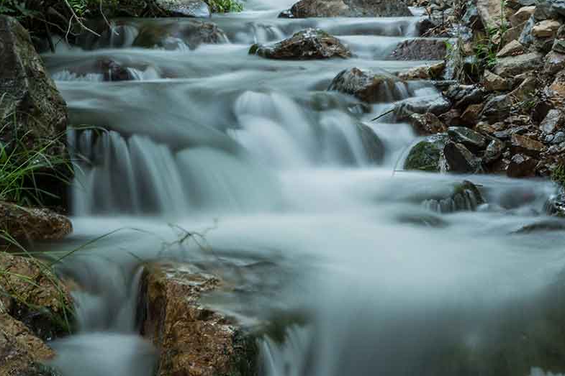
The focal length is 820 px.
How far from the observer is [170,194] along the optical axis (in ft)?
20.0

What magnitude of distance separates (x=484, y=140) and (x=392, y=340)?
3006 millimetres

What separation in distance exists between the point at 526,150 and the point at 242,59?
13.9 feet

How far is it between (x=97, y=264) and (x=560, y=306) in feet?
8.40

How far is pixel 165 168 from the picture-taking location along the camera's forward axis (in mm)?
6239

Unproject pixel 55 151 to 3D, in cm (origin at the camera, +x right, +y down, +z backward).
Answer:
(-155, -25, -570)

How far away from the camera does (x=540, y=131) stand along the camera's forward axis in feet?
21.4

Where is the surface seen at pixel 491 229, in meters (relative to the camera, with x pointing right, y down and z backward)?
(1.44, 0.29, -5.54)

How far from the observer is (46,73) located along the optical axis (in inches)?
234

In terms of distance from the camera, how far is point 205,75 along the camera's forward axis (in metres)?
8.92

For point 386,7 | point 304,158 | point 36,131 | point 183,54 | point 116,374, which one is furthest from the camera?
point 386,7

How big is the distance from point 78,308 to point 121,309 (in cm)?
22

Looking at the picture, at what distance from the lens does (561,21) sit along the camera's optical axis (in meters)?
7.26

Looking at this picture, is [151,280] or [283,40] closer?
[151,280]

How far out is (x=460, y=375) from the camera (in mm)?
3943

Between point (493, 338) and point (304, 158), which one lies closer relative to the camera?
point (493, 338)

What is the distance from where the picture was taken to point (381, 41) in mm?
10396

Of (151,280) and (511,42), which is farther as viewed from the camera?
(511,42)

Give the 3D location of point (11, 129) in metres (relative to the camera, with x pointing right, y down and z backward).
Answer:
(-1.75, -0.38, -5.39)

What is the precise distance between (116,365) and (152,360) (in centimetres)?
18

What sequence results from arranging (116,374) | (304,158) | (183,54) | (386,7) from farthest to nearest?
(386,7) → (183,54) → (304,158) → (116,374)

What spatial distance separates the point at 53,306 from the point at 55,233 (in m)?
0.91

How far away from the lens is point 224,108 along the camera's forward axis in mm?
7739
